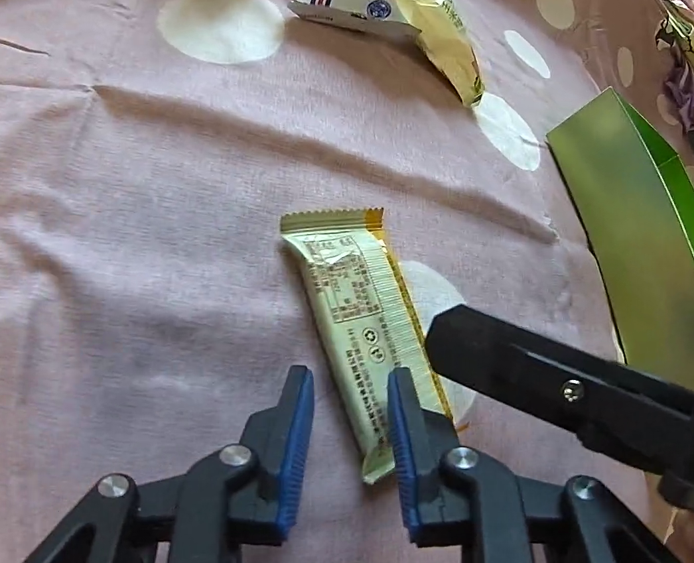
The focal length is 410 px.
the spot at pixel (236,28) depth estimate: 174 mm
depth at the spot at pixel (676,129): 576 mm
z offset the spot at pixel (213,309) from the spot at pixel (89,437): 32 mm
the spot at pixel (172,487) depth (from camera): 73 mm
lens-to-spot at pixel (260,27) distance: 182 mm
